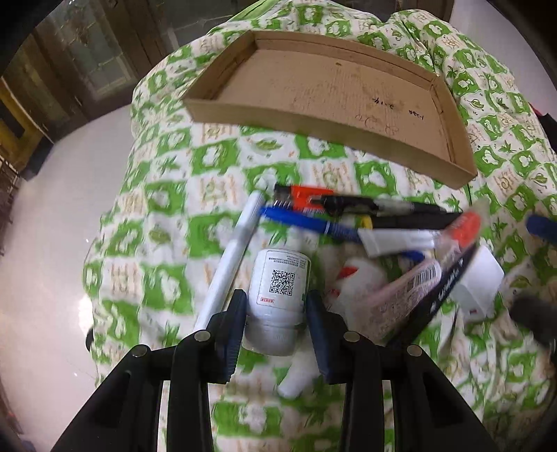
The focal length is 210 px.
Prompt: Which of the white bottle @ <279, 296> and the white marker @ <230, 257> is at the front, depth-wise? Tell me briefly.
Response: The white bottle.

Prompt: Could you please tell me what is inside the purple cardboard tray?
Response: The cardboard tray is brown rather than purple, and it looks empty.

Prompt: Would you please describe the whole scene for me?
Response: A gripper with dark fingers is holding a small white object with a printed code over a green and white patterned cloth. Beside it is a loose pile of pens and other small items in black, blue, white and red. An empty, shallow cardboard tray sits at the far side of the cloth.

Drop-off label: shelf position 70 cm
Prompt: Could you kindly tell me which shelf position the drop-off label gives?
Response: The drop-off label gives a shelf position of 70 cm.

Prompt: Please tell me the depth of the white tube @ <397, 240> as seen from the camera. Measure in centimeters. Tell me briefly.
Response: Looks like 14.2 cm.

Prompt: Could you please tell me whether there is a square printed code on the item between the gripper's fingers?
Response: Yes, there is.

